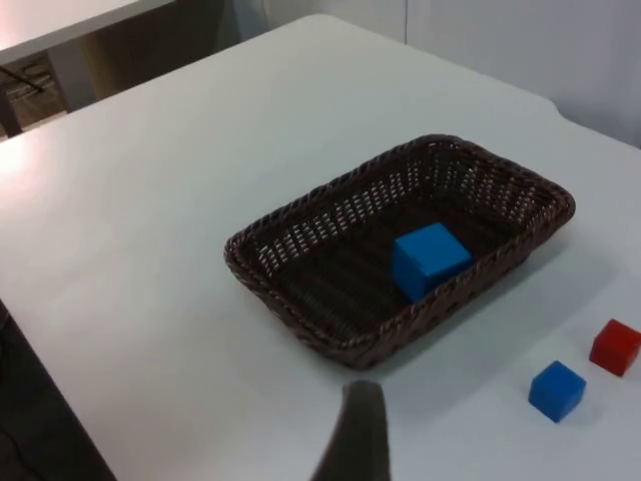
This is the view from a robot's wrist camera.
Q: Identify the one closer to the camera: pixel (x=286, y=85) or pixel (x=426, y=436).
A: pixel (x=426, y=436)
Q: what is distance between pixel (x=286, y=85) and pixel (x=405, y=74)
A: 18.5 centimeters
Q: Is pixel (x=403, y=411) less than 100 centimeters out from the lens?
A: yes
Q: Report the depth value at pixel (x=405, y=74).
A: 95.2 centimeters
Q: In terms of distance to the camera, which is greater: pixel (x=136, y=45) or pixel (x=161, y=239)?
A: pixel (x=136, y=45)
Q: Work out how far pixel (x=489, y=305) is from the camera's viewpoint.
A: 58.7 centimeters
